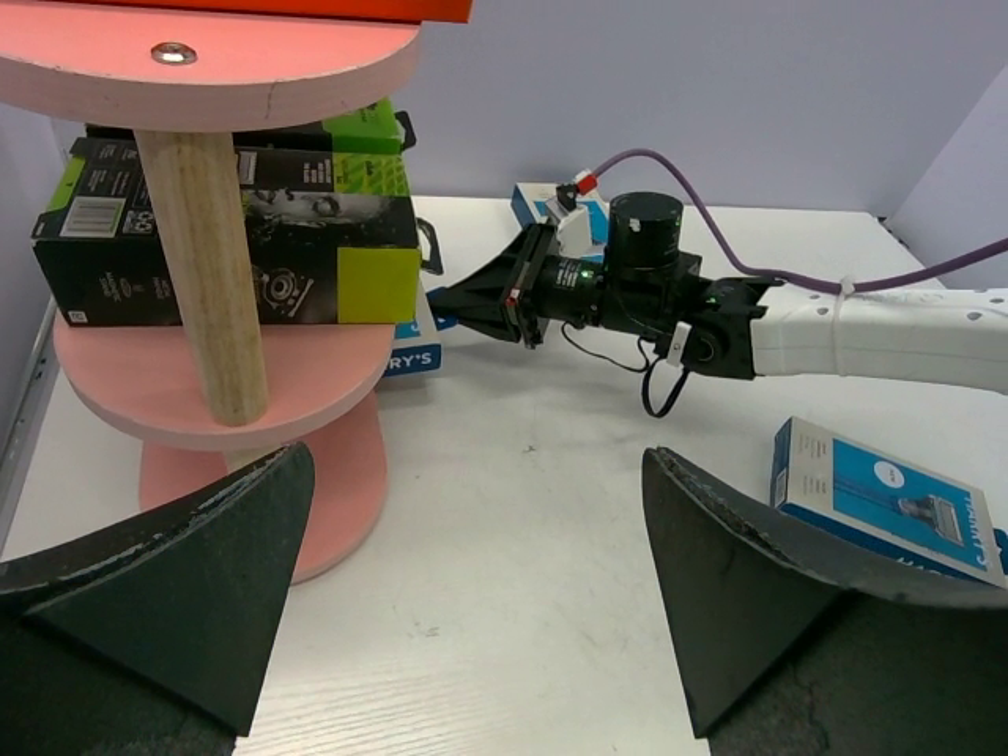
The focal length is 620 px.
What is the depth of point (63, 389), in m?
0.52
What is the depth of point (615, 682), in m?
0.44
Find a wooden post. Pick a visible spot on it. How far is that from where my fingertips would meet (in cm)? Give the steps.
Where the fingertips would meet: pixel (479, 456), depth ≈ 14.9 cm
Wooden post: pixel (191, 169), depth ≈ 19.9 cm
Forward = object depth − fingertip depth = 19.9 − 14.9 = 5.0 cm
Right of the fingertips ≈ -9.5 cm
Down from the fingertips ≈ -8.7 cm
Straight-line distance = √(forward² + right² + down²) = √(5.0² + (-9.5)² + (-8.7)²) = 13.8 cm
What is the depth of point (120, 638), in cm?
7.3
